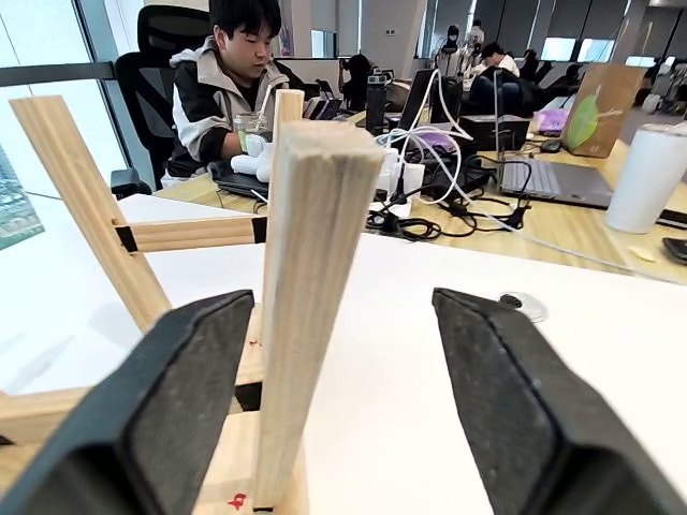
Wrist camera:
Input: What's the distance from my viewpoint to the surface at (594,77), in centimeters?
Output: Roughly 101.1 centimeters
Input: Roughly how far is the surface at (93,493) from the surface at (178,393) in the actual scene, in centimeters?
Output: Roughly 1.8 centimeters
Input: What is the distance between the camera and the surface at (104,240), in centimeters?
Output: Roughly 22.2 centimeters
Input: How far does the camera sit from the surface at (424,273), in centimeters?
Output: Roughly 45.6 centimeters
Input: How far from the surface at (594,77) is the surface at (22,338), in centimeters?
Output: Roughly 148.3 centimeters
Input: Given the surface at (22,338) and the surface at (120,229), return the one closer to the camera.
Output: The surface at (120,229)
